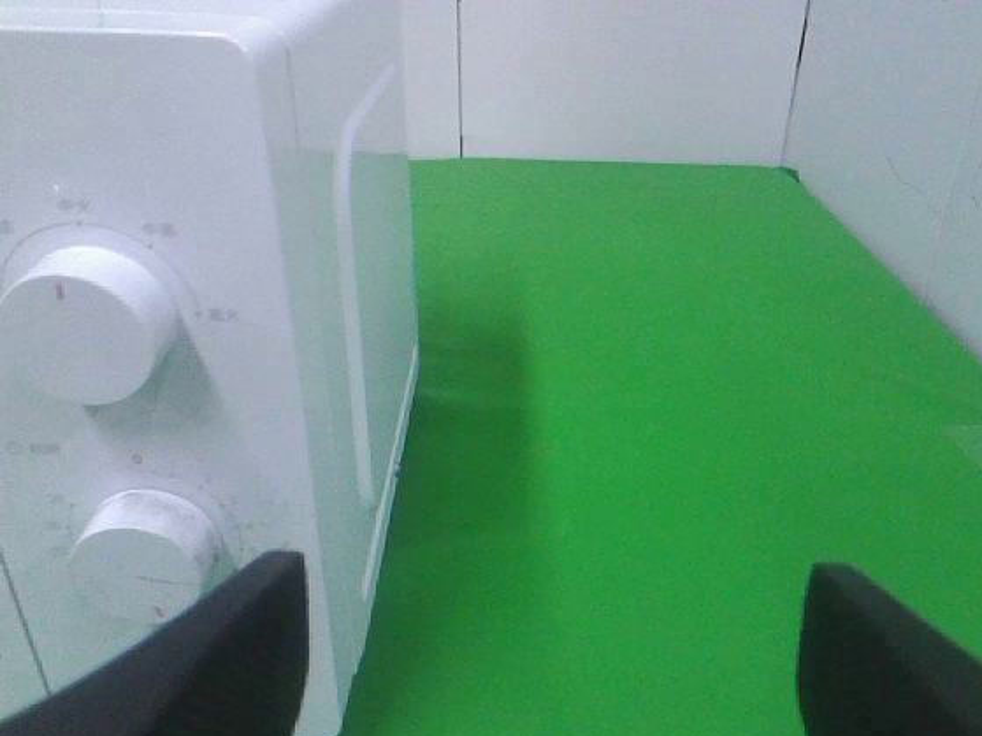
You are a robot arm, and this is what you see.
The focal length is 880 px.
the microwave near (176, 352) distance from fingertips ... 15.8 cm
